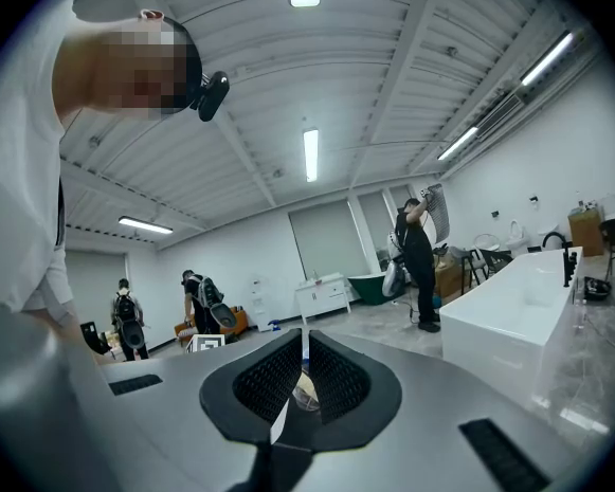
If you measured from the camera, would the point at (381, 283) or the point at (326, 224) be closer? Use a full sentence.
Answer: Of the point at (381, 283) and the point at (326, 224), the shallower in depth is the point at (381, 283).
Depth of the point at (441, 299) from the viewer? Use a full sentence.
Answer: The camera sees the point at (441, 299) at a depth of 1.98 m.
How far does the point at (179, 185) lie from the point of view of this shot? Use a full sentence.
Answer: From where the picture was taken, the point at (179, 185) is about 2.03 m away.
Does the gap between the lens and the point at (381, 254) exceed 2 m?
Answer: yes
